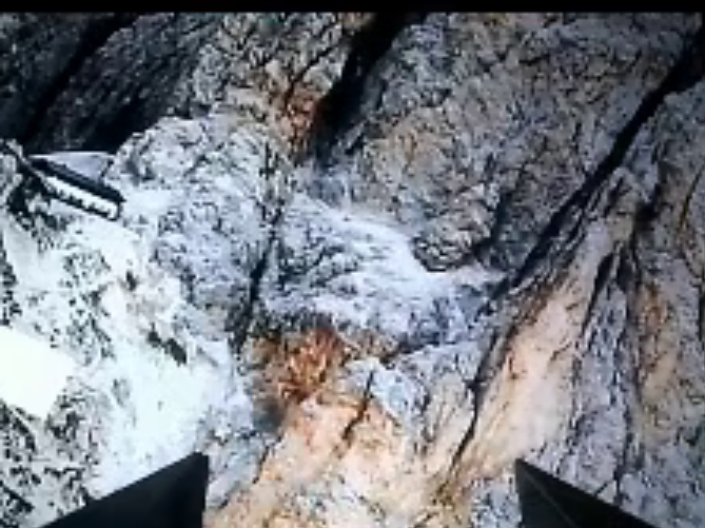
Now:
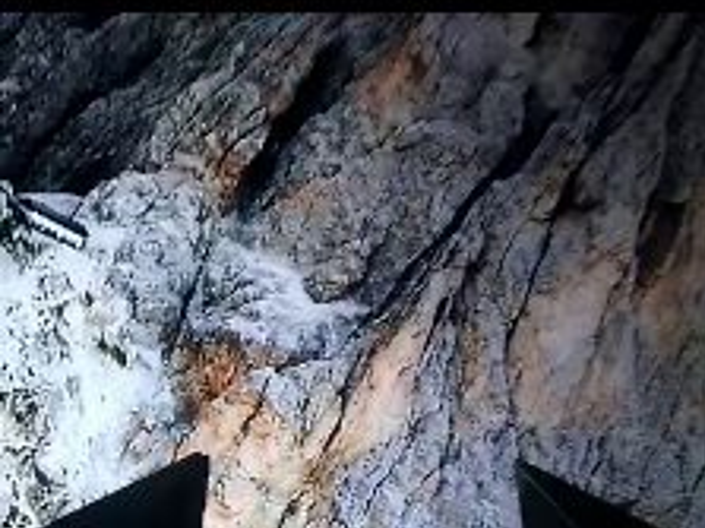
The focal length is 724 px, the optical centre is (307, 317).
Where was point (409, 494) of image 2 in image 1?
hidden
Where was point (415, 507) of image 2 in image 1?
out of view
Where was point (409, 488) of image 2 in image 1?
hidden
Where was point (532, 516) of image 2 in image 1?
on the gripper
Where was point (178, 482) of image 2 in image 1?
on the gripper
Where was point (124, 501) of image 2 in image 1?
on the gripper
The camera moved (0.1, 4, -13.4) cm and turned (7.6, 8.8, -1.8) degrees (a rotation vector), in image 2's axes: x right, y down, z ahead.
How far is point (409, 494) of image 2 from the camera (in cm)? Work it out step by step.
Match in image 1: hidden, so can't triangulate
Depth by eye ≈ 48.4 cm
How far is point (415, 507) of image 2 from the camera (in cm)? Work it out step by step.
Match in image 1: out of view, so can't triangulate
Depth by eye ≈ 48.5 cm
